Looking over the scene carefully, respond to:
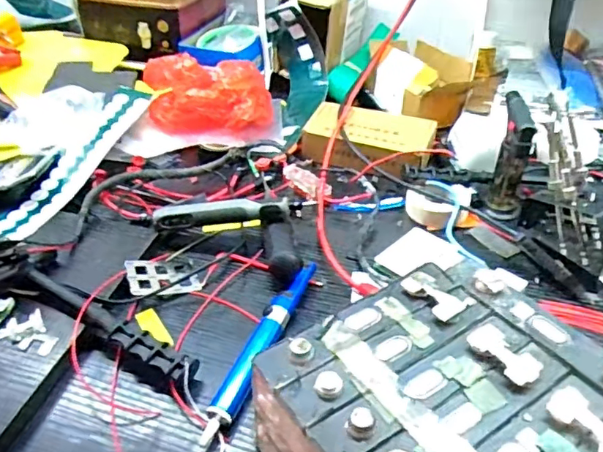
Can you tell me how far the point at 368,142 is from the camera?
0.635m

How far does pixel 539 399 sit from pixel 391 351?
84mm

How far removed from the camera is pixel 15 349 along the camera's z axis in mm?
420

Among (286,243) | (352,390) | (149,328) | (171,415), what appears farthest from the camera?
(286,243)

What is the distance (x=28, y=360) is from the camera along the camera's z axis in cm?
41.3

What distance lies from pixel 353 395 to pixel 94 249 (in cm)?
32.9

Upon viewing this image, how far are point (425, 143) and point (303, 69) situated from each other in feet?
0.878

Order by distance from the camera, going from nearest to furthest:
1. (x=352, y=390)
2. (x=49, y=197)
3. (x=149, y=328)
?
(x=352, y=390)
(x=149, y=328)
(x=49, y=197)

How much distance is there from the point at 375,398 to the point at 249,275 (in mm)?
258

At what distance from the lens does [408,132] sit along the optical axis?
64.5 cm

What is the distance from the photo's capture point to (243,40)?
2.590 feet

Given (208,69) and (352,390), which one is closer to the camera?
(352,390)

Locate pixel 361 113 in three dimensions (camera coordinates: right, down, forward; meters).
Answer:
(0.076, -0.144, 0.684)

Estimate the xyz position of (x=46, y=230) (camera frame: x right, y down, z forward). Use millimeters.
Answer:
(-257, 4, 542)

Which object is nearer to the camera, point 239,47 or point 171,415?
point 171,415

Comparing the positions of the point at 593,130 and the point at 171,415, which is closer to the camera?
the point at 171,415

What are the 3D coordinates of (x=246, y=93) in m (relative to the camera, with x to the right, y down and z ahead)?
(-0.068, -0.164, 0.669)

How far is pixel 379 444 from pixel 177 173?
0.404 m

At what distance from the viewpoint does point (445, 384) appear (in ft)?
0.989

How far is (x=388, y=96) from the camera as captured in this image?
0.776 meters

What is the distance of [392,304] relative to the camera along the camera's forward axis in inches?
13.67

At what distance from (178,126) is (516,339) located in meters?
0.484

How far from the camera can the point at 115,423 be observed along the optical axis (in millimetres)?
390
